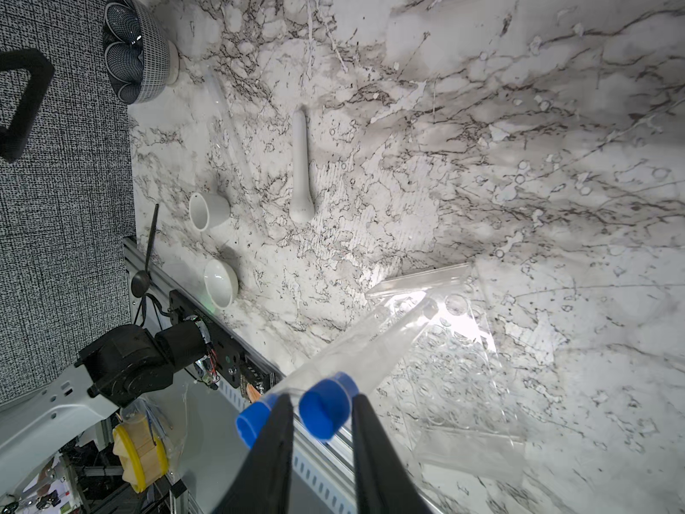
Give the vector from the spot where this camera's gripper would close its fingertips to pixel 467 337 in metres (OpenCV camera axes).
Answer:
(0.104, 0.010, 0.136)

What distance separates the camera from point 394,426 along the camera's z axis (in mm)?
290

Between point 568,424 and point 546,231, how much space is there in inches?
4.87

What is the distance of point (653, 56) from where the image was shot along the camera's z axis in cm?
15.1

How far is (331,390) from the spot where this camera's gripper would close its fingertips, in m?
0.008

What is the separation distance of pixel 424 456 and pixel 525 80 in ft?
0.958

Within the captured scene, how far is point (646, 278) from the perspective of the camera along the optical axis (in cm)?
17.1

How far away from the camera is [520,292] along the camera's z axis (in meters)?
0.205

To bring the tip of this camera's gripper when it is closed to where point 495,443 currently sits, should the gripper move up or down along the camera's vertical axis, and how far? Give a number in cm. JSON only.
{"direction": "down", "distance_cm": 8.7}

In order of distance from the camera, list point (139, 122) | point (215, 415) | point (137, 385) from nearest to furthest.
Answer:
point (137, 385)
point (139, 122)
point (215, 415)

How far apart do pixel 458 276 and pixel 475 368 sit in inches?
2.75

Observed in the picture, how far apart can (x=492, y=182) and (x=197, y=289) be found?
43.3 centimetres

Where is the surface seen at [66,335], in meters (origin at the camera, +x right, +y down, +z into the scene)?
(-0.586, 0.156, 0.574)

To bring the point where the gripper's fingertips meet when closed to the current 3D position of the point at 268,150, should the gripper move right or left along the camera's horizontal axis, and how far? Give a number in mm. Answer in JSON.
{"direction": "left", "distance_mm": 74}

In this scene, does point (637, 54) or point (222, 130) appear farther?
point (222, 130)

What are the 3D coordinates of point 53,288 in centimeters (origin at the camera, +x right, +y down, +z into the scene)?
(-56.8, 5.8, 52.6)

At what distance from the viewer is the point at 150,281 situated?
0.546 m

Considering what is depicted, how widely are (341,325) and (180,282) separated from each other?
1.100ft

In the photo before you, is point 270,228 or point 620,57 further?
point 270,228

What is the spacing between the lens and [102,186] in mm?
534

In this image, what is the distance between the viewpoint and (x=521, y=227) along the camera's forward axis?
0.197 m

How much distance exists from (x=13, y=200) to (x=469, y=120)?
2.235ft

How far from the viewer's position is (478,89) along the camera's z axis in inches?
7.56

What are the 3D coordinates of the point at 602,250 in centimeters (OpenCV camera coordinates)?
(15.0, -0.4, 17.8)

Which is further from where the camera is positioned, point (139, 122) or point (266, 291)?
point (139, 122)

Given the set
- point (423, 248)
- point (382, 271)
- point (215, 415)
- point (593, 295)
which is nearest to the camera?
point (593, 295)

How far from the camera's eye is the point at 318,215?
0.287 m
